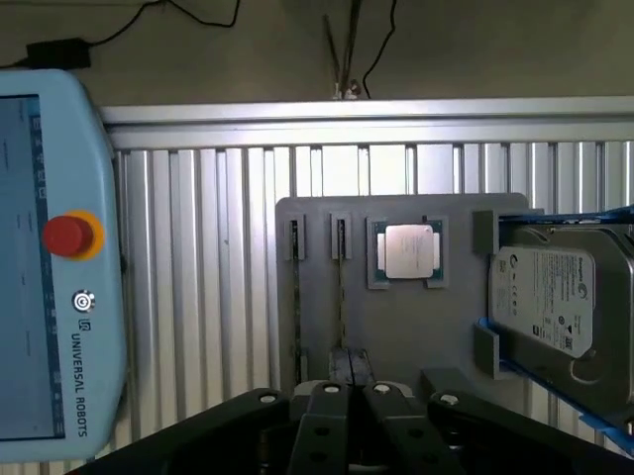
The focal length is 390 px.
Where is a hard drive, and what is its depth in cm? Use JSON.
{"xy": [560, 277], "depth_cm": 22.4}
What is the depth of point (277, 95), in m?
1.145
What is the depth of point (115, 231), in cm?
29.1
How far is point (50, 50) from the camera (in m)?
1.147
